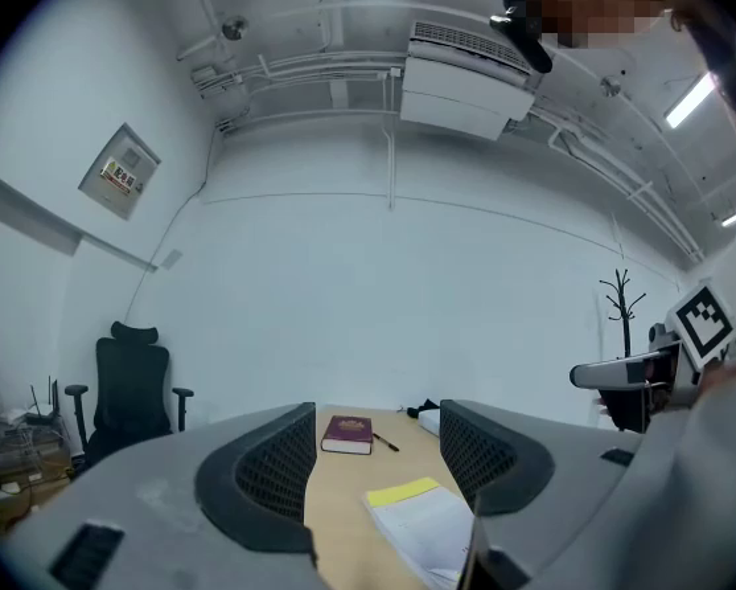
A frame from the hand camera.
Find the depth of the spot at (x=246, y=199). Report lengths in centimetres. 136.6 centimetres
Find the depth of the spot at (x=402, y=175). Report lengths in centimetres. 137.5 centimetres
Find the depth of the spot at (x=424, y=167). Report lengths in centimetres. 139.8 centimetres
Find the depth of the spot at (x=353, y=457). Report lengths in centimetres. 48.2 centimetres
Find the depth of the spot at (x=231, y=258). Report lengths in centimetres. 123.7 centimetres
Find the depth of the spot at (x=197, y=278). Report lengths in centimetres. 121.2 centimetres
